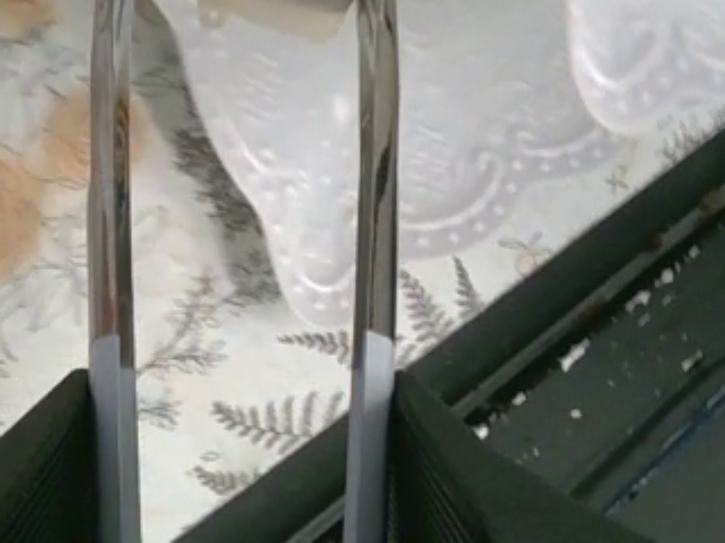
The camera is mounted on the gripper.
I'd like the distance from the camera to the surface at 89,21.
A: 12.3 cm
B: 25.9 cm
B
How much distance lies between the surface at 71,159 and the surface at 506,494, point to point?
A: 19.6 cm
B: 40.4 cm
A
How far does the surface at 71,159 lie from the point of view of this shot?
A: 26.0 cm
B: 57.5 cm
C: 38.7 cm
A
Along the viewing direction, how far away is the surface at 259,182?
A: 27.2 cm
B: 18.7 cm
A
